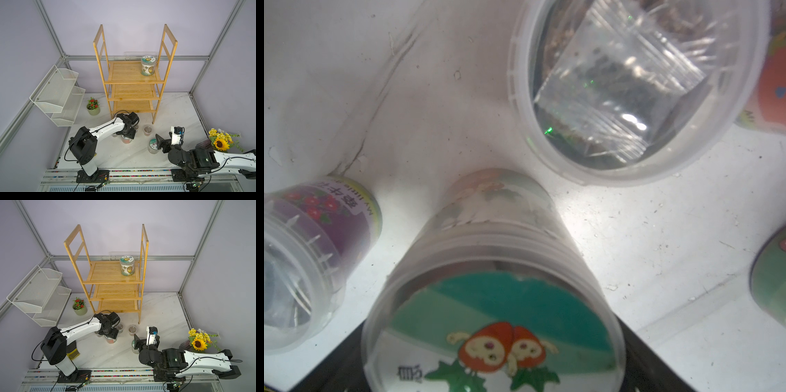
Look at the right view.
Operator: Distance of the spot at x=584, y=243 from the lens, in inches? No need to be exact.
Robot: About 6 in from the camera.
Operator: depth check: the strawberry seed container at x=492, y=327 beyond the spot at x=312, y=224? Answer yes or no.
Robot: No.
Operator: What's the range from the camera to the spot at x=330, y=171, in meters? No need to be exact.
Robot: Maybe 0.13 m.
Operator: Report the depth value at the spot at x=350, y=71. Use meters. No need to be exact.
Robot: It's roughly 0.11 m from the lens.
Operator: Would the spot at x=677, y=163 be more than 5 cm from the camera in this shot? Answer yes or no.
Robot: Yes.
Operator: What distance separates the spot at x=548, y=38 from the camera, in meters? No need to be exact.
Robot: Around 0.07 m.
